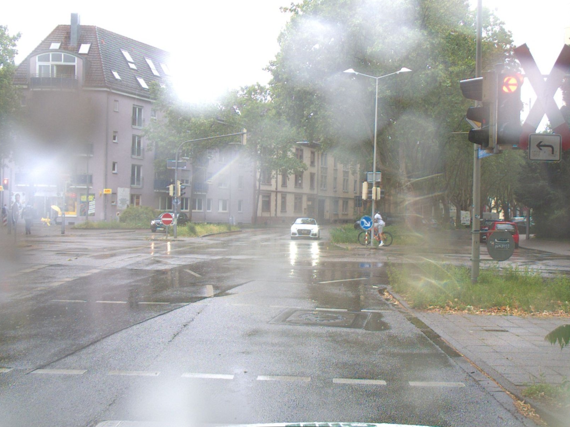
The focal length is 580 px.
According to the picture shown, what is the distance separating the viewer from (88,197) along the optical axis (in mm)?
45235

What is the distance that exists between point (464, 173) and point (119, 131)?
50935 mm

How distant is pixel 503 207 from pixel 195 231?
2938cm

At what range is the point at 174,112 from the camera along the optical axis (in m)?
53.0

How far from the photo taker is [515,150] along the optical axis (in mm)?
7046

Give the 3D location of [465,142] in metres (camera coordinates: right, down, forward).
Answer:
(2.29, -0.86, 7.26)

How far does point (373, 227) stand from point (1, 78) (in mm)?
25731

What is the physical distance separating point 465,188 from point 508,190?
1.74ft

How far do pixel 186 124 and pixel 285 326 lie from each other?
150 feet

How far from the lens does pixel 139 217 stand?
49.3m

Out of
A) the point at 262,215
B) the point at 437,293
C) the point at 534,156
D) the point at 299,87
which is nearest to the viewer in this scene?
the point at 534,156

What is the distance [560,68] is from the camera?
6.93 metres

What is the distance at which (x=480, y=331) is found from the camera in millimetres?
7377

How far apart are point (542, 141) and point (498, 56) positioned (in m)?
1.13

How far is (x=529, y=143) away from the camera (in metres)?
6.91

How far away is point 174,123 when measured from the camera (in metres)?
52.4

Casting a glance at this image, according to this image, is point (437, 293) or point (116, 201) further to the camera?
point (116, 201)

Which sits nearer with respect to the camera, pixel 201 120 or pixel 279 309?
pixel 279 309

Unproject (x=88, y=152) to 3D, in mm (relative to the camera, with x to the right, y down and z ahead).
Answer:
(-17924, -5346, 52880)

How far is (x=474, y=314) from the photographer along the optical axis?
8903 mm

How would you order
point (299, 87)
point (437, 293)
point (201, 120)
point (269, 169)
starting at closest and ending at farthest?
1. point (437, 293)
2. point (299, 87)
3. point (201, 120)
4. point (269, 169)

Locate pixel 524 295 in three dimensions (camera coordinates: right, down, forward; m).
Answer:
(4.14, 1.35, 9.85)

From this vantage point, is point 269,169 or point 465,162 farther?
point 269,169
